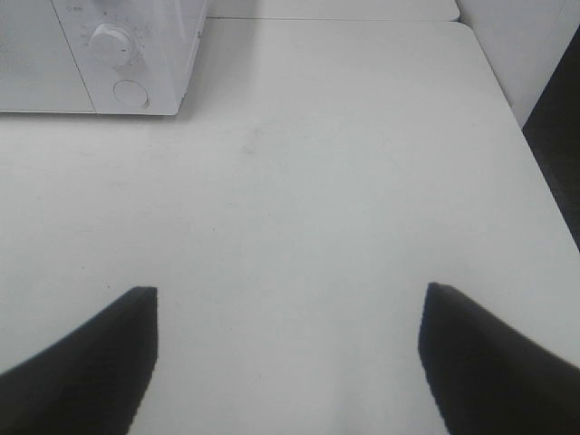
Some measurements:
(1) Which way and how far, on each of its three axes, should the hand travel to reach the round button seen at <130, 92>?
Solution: 0.163m left, then 0.006m up, then 0.401m forward
